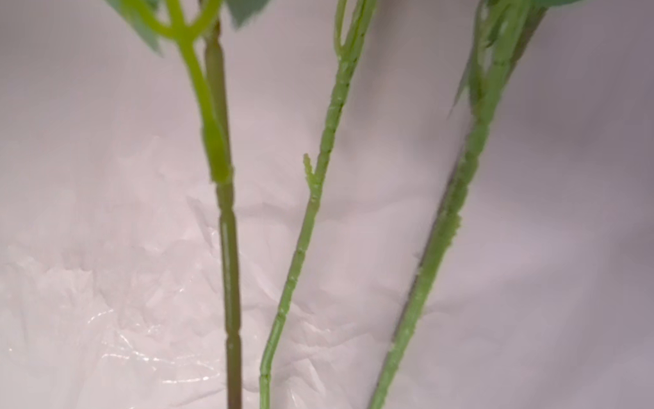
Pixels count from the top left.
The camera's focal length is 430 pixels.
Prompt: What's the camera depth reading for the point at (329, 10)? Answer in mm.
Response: 214

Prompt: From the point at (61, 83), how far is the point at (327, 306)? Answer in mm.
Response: 175

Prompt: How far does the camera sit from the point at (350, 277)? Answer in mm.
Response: 211

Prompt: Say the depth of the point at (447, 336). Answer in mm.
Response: 212

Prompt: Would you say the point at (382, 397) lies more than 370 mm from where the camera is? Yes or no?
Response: No

